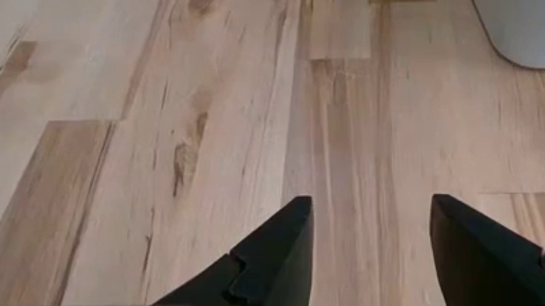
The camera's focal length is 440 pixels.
Depth-wise, which is further back, the spot at pixel (37, 141) or the spot at pixel (276, 202)? Answer in a sentence.
For the spot at pixel (37, 141) versus the spot at pixel (276, 202), the deeper object is the spot at pixel (37, 141).
Check whether the distance from the camera to the spot at pixel (459, 262) is below 2 inches.
nope
What depth does the camera see the spot at pixel (276, 178) at (inches)? Answer in a sentence.
From the viewpoint of this photo, the spot at pixel (276, 178) is 8.4 inches away.
Distance of the spot at pixel (64, 298) from the lens (inches)? Answer in a sentence.
Seen from the camera, the spot at pixel (64, 298) lies at a depth of 7.8 inches.
Which lies at the greater depth: the spot at pixel (41, 164) or the spot at pixel (53, 55)? Answer in a sentence.
Of the pair the spot at pixel (41, 164) and the spot at pixel (53, 55), the one farther out is the spot at pixel (53, 55).
